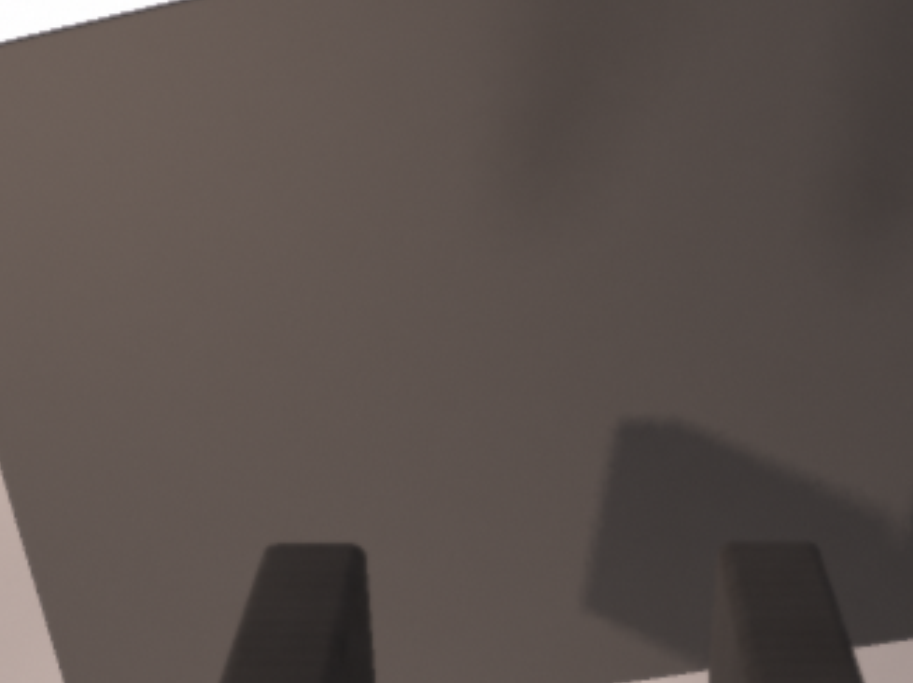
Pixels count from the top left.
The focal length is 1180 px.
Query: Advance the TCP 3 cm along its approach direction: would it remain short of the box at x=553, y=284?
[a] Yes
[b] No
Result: a
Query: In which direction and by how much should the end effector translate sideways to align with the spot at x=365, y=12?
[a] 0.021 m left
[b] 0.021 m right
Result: a
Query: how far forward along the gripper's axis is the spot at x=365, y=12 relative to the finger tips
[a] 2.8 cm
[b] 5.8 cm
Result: b
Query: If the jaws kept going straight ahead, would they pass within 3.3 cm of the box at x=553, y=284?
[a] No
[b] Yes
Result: b
